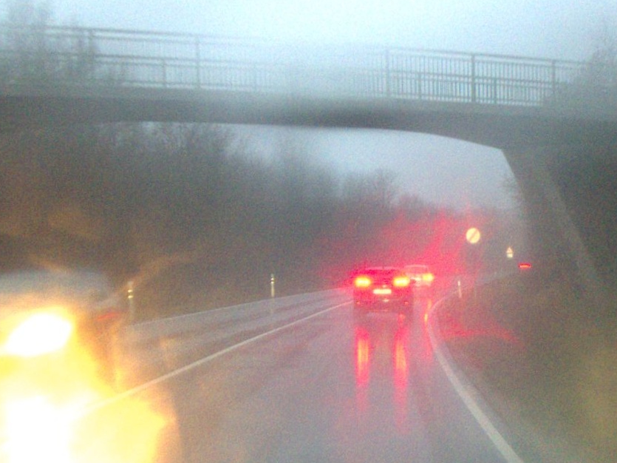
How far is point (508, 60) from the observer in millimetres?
31750

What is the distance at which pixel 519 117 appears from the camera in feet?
105

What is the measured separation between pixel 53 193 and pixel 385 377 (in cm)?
2392

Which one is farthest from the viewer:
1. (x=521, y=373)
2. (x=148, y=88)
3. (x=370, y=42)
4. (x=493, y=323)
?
(x=493, y=323)

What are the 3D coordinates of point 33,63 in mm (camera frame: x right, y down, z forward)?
(-6835, -3984, 30355)

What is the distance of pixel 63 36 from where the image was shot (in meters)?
27.5

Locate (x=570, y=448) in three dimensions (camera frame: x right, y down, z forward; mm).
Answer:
(2349, 1851, 10541)

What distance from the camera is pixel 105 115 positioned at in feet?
93.8

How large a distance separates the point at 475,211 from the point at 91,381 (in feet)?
106

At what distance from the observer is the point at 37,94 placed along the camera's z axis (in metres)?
27.2

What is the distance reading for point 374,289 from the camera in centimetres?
3393

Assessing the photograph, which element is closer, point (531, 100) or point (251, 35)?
point (251, 35)

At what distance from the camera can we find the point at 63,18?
27382 mm

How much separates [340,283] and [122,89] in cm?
925

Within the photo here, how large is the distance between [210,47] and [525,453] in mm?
20360

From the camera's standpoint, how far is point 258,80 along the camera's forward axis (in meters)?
32.7

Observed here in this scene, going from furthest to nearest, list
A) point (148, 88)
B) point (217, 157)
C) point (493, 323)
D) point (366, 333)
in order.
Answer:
point (217, 157) → point (493, 323) → point (366, 333) → point (148, 88)

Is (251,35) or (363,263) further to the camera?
(363,263)

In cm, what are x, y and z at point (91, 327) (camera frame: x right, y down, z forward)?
(-296, 125, 1655)

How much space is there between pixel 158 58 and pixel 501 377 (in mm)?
16928

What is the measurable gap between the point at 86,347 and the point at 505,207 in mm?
32619

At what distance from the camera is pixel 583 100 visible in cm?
3244

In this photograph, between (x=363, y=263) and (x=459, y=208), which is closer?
(x=363, y=263)
